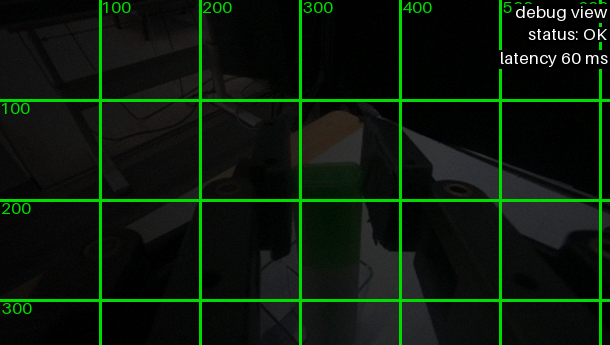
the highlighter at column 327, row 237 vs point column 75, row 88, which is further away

The more distant is point column 75, row 88.

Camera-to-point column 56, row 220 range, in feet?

Point column 56, row 220 sits about 4.1 ft away.

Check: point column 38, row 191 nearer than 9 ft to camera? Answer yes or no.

Yes

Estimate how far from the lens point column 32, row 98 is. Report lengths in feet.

Approximately 6.6 ft.

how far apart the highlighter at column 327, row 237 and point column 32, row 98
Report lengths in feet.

About 8.7 ft apart.

